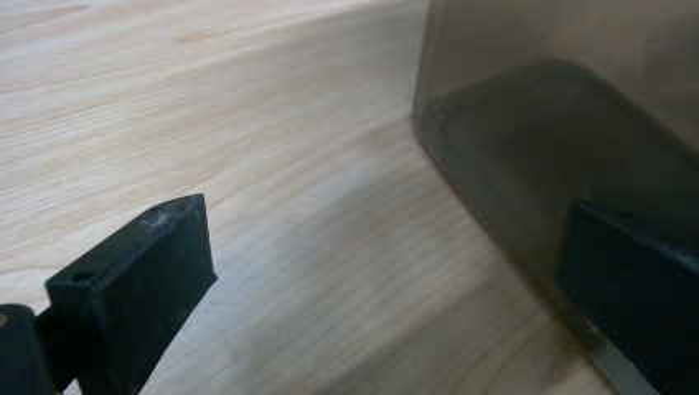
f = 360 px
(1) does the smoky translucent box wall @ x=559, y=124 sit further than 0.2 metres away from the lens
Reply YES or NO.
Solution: NO
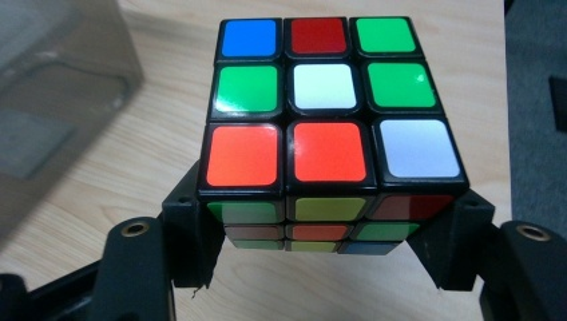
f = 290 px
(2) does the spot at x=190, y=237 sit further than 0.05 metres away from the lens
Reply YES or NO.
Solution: YES
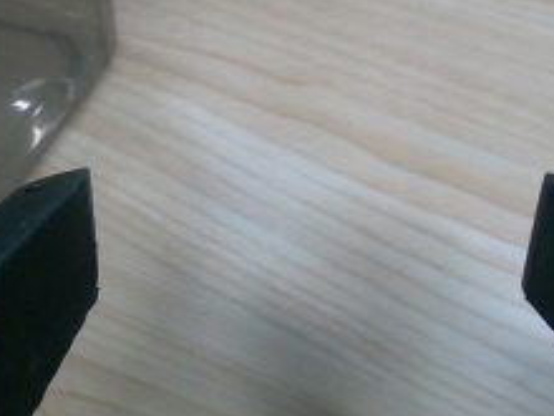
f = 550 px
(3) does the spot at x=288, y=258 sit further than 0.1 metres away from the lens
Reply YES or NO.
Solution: YES
